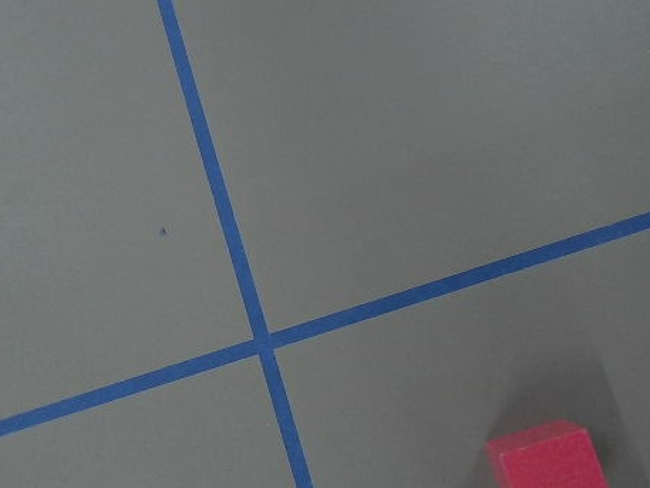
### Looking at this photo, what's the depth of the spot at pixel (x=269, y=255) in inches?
around 17.2 in

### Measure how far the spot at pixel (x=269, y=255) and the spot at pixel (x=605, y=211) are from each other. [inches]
around 8.7 in

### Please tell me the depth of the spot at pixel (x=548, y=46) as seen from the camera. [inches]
around 17.5 in

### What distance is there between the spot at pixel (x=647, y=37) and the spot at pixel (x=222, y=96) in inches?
around 11.5 in

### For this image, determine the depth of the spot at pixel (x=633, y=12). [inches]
around 17.5 in

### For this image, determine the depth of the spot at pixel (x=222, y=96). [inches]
around 17.9 in

